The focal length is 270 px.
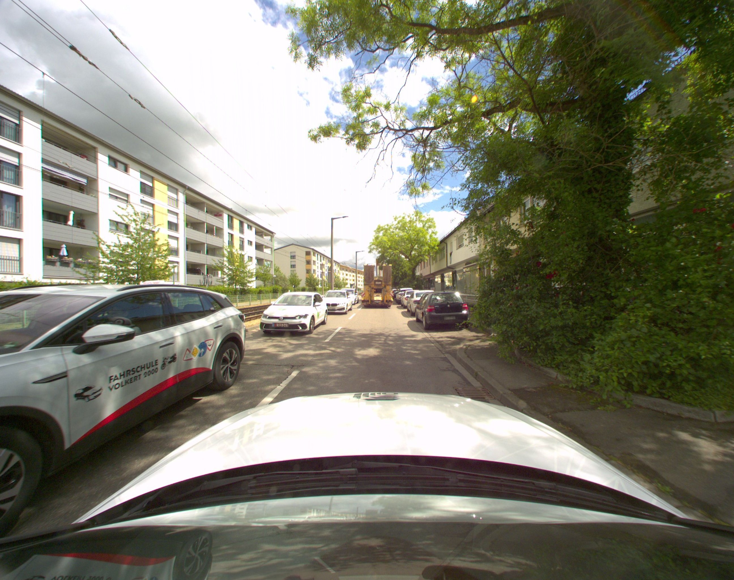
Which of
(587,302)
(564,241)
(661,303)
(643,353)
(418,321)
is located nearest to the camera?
(643,353)

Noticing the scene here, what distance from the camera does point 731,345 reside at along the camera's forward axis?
291 cm

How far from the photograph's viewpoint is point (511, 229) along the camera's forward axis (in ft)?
15.7

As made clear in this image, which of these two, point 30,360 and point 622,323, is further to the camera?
point 622,323

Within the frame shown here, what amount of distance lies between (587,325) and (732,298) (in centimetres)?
154

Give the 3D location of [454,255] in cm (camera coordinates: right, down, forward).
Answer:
(816, -317, 2721)

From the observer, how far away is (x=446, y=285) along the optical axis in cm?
3405

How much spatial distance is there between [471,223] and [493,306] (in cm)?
172

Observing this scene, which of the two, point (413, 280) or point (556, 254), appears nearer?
point (556, 254)

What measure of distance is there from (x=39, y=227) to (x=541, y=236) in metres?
29.0

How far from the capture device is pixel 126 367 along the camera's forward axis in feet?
8.27

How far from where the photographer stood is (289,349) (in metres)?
7.08

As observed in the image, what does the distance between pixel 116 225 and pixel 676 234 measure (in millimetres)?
29264

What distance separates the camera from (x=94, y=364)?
224 cm

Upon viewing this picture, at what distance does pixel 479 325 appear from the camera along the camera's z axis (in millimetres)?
5968

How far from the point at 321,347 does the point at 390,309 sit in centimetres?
1358

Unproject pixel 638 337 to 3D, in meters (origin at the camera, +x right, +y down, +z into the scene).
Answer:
(3.23, 0.59, 3.34)

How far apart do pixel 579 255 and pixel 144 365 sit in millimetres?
6234

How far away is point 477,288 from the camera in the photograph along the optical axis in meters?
5.88

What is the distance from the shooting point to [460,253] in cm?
2516

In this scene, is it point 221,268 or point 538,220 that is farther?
point 221,268

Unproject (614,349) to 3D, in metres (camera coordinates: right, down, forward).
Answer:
(2.91, 0.72, 3.30)

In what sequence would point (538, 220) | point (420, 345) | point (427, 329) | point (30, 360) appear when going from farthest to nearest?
point (427, 329) → point (420, 345) → point (538, 220) → point (30, 360)
